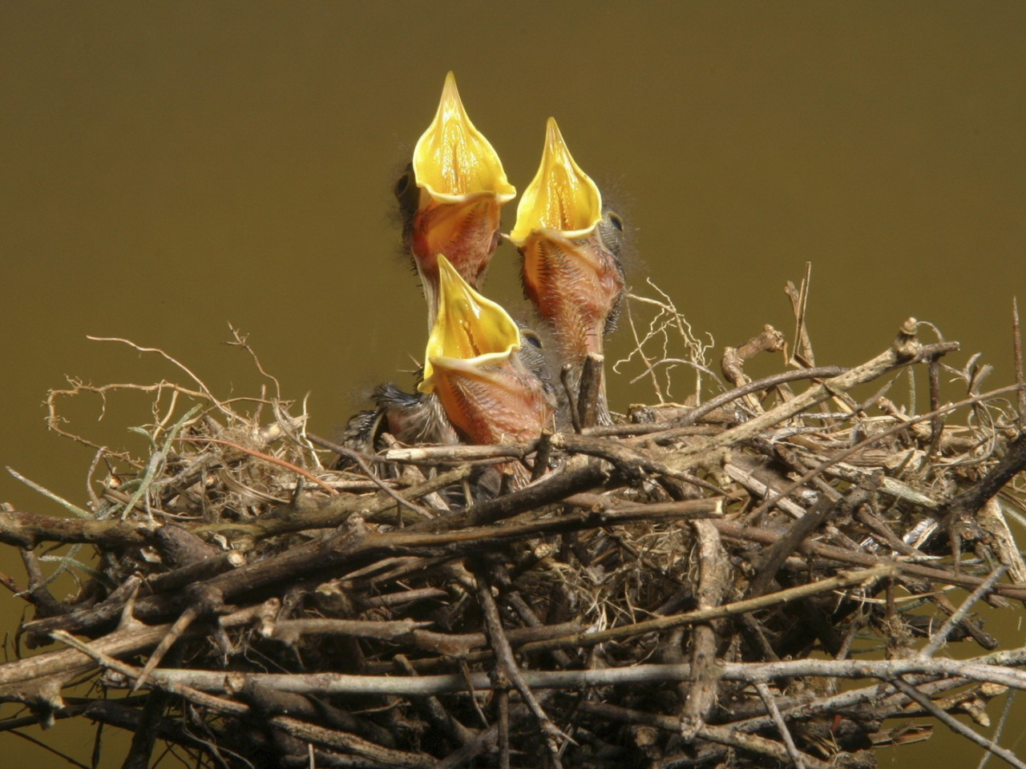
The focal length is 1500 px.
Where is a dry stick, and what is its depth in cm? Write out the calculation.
Location: (714, 610)
Edge pixels: (520, 650), (893, 570)
Size in the image = sqrt((893 - 520)^2 + (650 - 570)^2) = 381 px
Physical size ≈ 6.3 cm
Depth = focal length * physical size / size in the image = 1500 * 6.3 / 381 = 24.8 cm
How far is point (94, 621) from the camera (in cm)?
26.8
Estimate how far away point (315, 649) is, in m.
0.279
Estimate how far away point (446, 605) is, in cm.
28.2
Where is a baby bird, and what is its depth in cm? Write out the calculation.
Location: (571, 257)
Edge pixels: (550, 118), (599, 421)
Size in the image = sqrt((599 - 550)^2 + (421 - 118)^2) = 307 px
Physical size ≈ 7.1 cm
Depth = focal length * physical size / size in the image = 1500 * 7.1 / 307 = 34.7 cm
